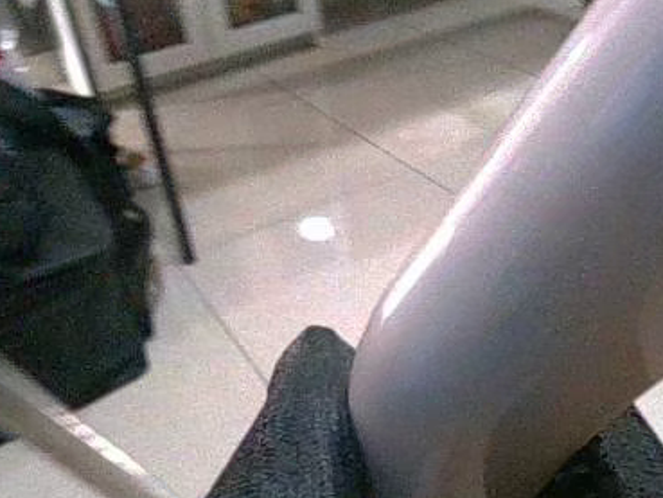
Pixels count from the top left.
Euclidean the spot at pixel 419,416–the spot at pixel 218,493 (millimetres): 20
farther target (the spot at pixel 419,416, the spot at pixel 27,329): spot at pixel 27,329
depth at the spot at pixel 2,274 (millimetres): 920
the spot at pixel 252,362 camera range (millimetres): 1084
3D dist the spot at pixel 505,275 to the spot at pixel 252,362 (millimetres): 1047
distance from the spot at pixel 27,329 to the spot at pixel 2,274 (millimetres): 82
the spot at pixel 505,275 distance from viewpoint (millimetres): 59
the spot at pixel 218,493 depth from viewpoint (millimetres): 67
